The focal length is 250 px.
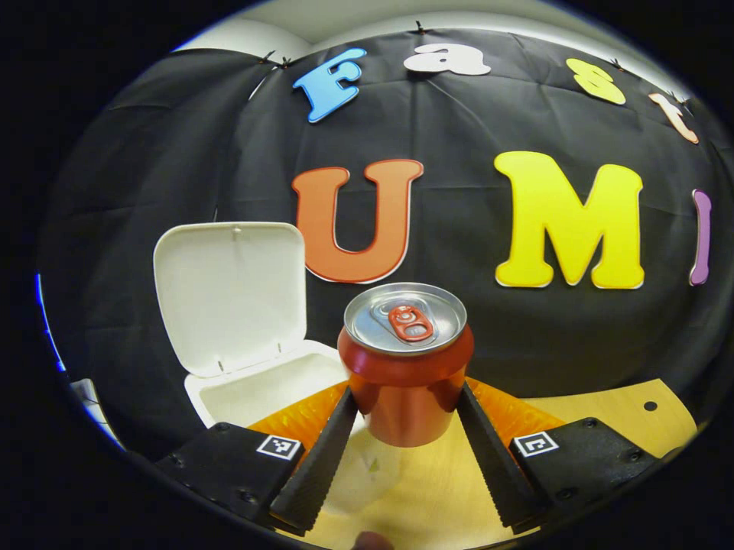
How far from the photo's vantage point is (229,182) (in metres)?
0.62

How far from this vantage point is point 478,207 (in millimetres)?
399

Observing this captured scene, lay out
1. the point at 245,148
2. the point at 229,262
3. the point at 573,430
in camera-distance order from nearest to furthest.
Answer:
the point at 573,430 → the point at 229,262 → the point at 245,148

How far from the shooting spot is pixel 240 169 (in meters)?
0.60

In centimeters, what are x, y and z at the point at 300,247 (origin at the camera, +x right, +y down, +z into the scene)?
(-8.8, -4.0, 31.2)

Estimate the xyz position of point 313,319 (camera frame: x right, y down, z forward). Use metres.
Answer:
(-0.129, 0.119, 0.565)

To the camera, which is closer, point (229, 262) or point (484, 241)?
point (229, 262)

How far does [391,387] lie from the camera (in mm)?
91

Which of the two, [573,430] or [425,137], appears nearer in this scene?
[573,430]

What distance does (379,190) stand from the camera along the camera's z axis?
0.47 metres

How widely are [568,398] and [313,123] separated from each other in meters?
1.06

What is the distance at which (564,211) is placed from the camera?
0.33 meters

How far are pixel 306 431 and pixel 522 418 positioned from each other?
0.10m

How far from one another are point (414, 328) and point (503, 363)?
438 millimetres

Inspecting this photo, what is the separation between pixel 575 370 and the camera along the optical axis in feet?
1.12

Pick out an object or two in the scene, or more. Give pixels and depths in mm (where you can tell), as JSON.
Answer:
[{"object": "wooden table", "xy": [612, 420]}, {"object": "white garbage bin", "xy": [261, 393], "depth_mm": 271}, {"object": "red pop can", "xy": [406, 367], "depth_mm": 88}]

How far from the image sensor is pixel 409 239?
0.46m

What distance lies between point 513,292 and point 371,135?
0.48m
